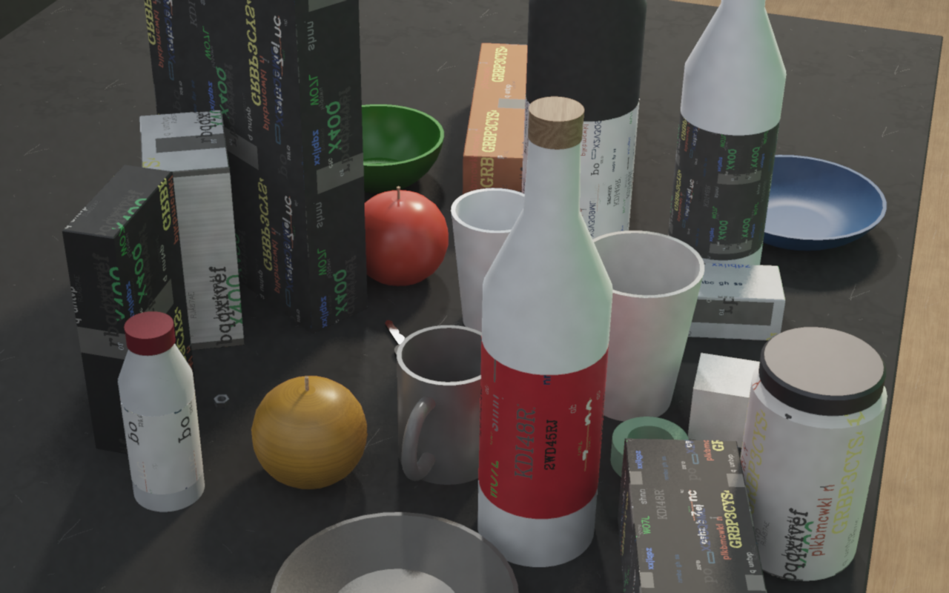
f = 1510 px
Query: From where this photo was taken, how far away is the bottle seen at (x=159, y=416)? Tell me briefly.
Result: Estimated at 950 millimeters.
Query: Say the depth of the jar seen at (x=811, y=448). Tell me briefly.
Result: Estimated at 883 millimeters.
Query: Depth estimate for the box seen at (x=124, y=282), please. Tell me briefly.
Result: 966 millimeters, roughly.
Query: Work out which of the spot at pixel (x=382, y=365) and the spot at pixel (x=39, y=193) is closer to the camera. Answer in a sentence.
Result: The spot at pixel (x=382, y=365) sits closer.
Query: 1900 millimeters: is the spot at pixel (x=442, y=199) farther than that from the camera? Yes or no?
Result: no
